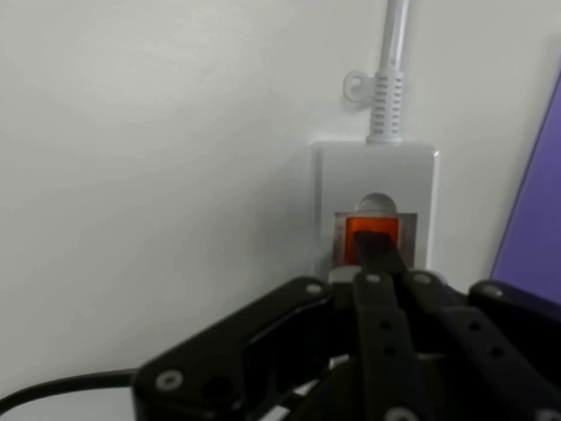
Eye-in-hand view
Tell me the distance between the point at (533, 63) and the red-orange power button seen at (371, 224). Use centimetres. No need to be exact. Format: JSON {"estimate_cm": 11}
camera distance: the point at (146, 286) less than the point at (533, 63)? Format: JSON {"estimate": false}
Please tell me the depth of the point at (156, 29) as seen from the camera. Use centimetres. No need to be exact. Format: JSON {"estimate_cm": 20}
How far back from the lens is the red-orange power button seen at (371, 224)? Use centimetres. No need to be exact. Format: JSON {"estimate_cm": 17}
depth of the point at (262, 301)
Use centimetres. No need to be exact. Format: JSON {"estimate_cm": 11}
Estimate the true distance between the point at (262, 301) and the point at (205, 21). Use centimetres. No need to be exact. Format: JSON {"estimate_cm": 14}
